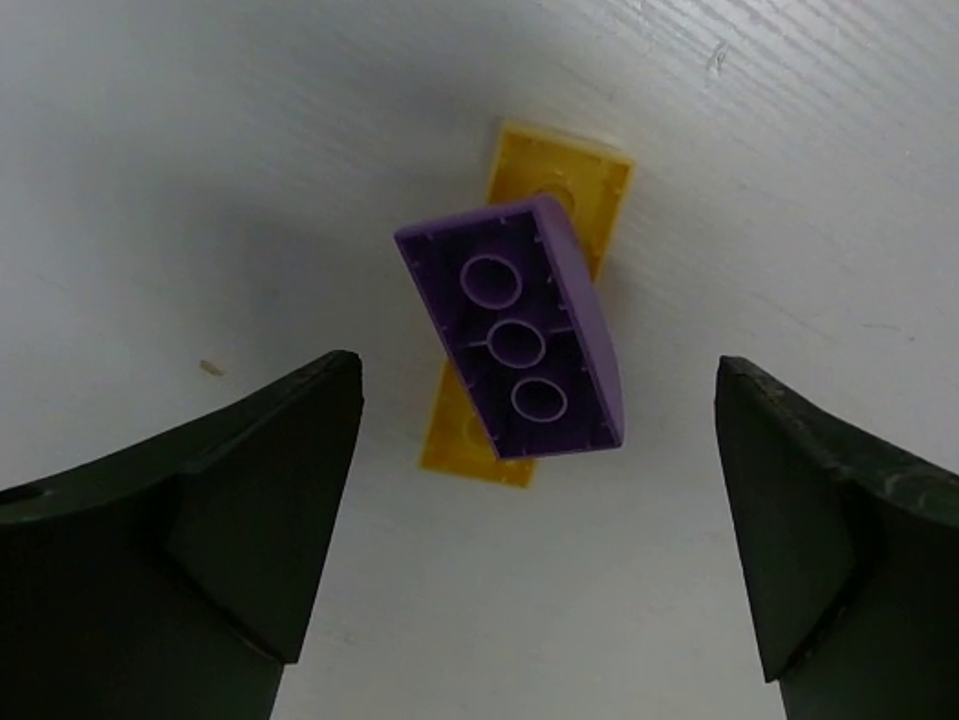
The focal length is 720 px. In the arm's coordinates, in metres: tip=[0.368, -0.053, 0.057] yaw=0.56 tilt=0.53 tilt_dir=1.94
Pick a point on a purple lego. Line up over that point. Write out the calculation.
Purple lego: pixel (498, 272)
Going straight down, the gripper lands at: (532, 349)
Offset right in the picture ≈ -0.007 m
Offset up in the picture ≈ 0.017 m
Picture right, in the arm's axes = (cos(yaw), sin(yaw)) = (cos(0.56), sin(0.56)) = (0.847, 0.531)
Picture up, in the arm's axes = (-sin(yaw), cos(yaw)) = (-0.531, 0.847)
Move = offset right × picture right + offset up × picture up = -0.007 × (0.847, 0.531) + 0.017 × (-0.531, 0.847) = (-0.015, 0.011) m
New position = tip + move = (0.368, -0.053) + (-0.015, 0.011) = (0.353, -0.042) m
Length of the move = √((-0.015)² + 0.011²) = 0.019 m
Already lined up (within 0.02 m)? 0.019 < 0.02, so yes
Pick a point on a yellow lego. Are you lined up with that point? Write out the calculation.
Yellow lego: pixel (584, 174)
Going straight down, the gripper lands at: (532, 349)
Offset right in the picture ≈ 0.015 m
Offset up in the picture ≈ 0.032 m
Picture right, in the arm's axes = (cos(yaw), sin(yaw)) = (cos(0.56), sin(0.56)) = (0.847, 0.531)
Picture up, in the arm's axes = (-sin(yaw), cos(yaw)) = (-0.531, 0.847)
Move = offset right × picture right + offset up × picture up = 0.015 × (0.847, 0.531) + 0.032 × (-0.531, 0.847) = (-0.004, 0.035) m
New position = tip + move = (0.368, -0.053) + (-0.004, 0.035) = (0.364, -0.018) m
Length of the move = √((-0.004)² + 0.035²) = 0.035 m
Lined up (within 0.02 m)? 0.035 ≥ 0.02, so no
